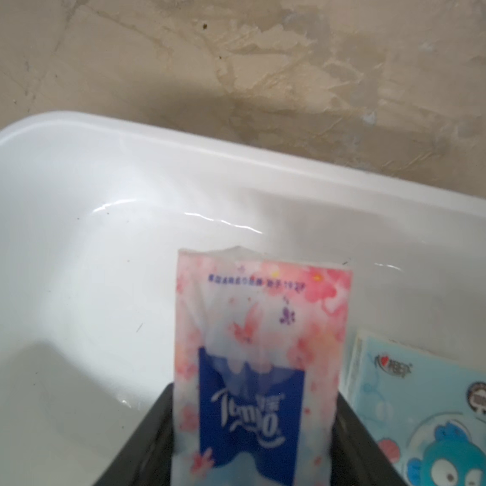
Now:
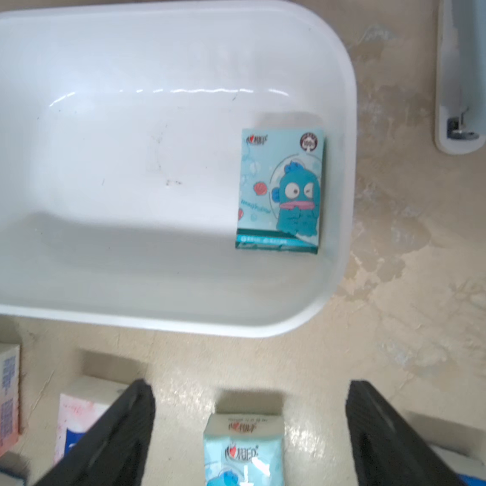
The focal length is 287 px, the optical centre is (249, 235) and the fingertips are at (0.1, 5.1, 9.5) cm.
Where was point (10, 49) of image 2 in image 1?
[71, 149]
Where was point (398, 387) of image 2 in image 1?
out of view
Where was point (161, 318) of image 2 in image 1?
out of view
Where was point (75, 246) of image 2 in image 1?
[76, 409]
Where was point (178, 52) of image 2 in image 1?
[298, 208]
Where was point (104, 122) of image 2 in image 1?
[162, 245]
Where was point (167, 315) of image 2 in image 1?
out of view
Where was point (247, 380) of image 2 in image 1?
out of view
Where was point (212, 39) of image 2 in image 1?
[366, 214]
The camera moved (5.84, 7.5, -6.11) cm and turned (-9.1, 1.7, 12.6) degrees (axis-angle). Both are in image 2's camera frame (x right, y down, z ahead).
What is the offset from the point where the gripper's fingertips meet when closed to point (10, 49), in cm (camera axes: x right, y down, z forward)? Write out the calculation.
In image 1: (71, 149)
Lens distortion: small, but non-square pixels can throw off triangulation
Depth ≈ 17.9 cm
Right of the camera ≈ -15.0 cm
Down from the camera ≈ -10.9 cm
Offset = (right, down, depth) - fingertips = (-15.0, -10.9, 17.9) - (0.1, 5.1, 9.5) = (-15.1, -16.0, 8.4) cm
Between the fingers? no
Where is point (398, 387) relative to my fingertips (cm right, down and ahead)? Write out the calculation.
In image 1: out of view, so can't triangulate
Depth ≈ 20.5 cm
Right of the camera ≈ 10.6 cm
Down from the camera ≈ 10.1 cm
Offset = (right, down, depth) - fingertips = (10.6, 10.1, 20.5) - (0.1, 5.1, 9.5) = (10.5, 5.0, 11.0) cm
Between the fingers? no
